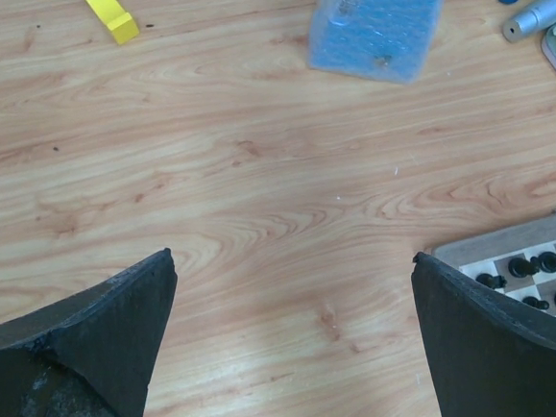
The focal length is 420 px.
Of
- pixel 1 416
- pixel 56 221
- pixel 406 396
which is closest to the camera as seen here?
pixel 1 416

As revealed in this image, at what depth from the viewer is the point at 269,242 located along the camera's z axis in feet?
1.266

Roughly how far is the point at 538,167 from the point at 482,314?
0.390 m

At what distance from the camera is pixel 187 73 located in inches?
16.61

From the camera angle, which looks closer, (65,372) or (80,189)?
(65,372)

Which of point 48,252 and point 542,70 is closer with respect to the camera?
point 48,252

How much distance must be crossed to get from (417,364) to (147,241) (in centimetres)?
26.8

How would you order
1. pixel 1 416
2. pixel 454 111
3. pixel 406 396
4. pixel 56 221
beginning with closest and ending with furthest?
pixel 1 416
pixel 406 396
pixel 56 221
pixel 454 111

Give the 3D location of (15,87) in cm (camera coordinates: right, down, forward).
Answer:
(-25.4, -11.7, 41.4)

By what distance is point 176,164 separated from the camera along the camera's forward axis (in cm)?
40.1

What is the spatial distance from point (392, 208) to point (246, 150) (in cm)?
15.2

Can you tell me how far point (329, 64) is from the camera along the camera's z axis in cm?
41.0

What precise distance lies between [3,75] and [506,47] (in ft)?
1.701

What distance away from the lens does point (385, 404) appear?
35.6cm

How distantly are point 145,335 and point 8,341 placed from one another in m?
0.051

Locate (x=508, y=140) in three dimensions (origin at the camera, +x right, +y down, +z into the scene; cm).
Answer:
(23.6, -7.0, 41.4)

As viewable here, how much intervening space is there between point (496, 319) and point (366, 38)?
0.332 metres

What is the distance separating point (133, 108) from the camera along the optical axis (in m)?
0.412

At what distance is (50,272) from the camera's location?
376 millimetres

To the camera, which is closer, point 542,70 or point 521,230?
point 521,230

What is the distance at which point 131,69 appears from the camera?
0.421 m

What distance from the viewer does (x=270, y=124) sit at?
41.2cm

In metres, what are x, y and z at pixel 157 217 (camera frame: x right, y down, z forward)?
(-0.111, 0.008, 0.389)
